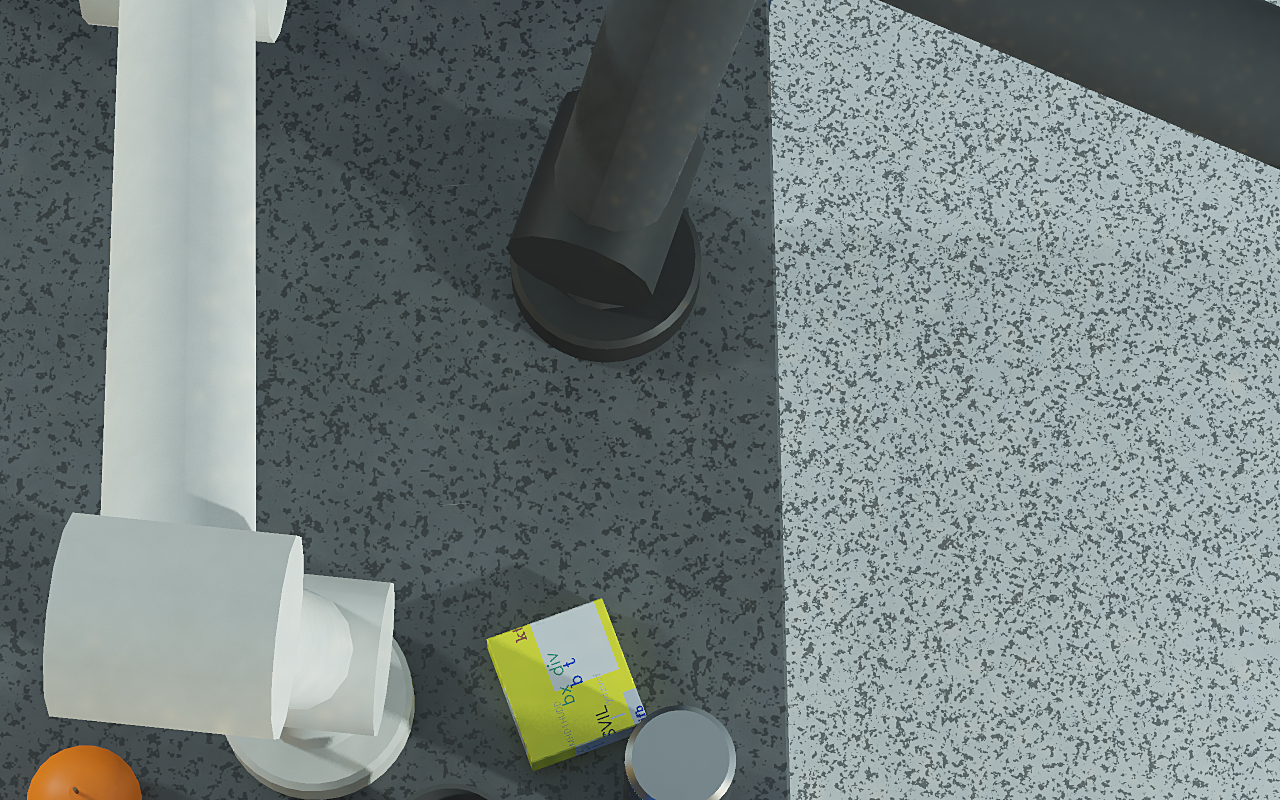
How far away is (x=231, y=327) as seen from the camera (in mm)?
1650

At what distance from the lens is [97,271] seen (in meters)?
2.300

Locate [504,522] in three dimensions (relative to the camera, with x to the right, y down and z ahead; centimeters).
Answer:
(-8.7, 7.8, 225.2)

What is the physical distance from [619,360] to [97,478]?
0.344 m

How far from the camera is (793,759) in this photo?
9.428 ft

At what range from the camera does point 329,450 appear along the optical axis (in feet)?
7.432

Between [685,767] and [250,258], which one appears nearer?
[250,258]

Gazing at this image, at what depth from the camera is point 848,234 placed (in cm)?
301.3

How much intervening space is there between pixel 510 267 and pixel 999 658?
769mm

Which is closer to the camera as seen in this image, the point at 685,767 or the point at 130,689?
the point at 130,689

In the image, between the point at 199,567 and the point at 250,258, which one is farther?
the point at 250,258

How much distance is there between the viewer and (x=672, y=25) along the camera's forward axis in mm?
1800

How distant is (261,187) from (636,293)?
0.999 feet

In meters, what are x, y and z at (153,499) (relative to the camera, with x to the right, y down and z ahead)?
(-0.216, 0.044, 1.565)

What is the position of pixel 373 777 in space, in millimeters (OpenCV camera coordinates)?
(-165, 234, 2187)

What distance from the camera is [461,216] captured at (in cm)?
231.5

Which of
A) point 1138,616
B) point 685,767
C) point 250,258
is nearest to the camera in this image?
point 250,258

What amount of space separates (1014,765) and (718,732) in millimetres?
834

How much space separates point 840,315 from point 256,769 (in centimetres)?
96.4

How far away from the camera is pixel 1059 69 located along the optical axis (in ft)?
5.576

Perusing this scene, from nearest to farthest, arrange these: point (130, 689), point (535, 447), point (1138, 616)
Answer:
1. point (130, 689)
2. point (535, 447)
3. point (1138, 616)

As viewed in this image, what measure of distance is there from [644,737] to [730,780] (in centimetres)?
5.7

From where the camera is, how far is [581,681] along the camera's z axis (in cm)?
219.3
